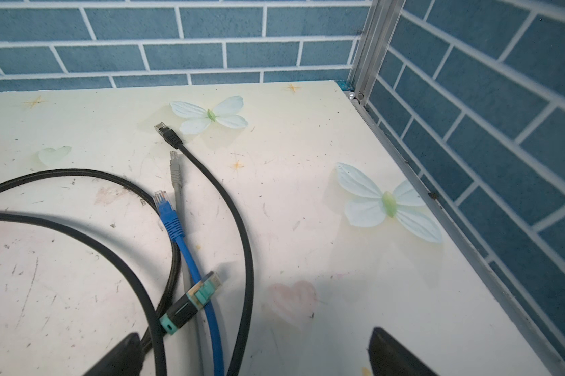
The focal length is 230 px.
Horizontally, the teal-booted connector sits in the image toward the left.
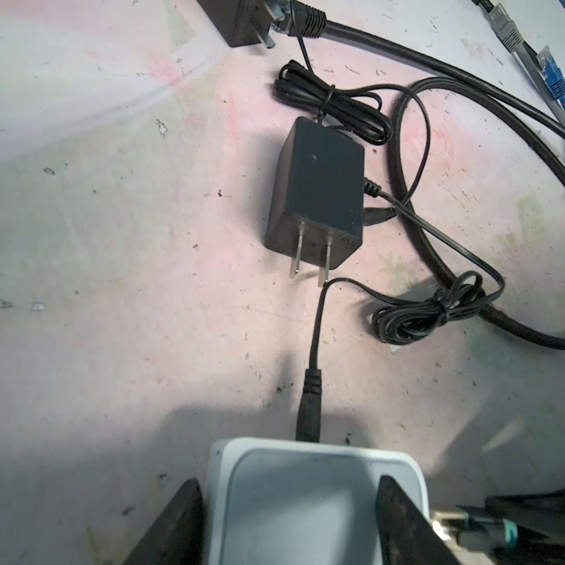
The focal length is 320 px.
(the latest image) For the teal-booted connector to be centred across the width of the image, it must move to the left.
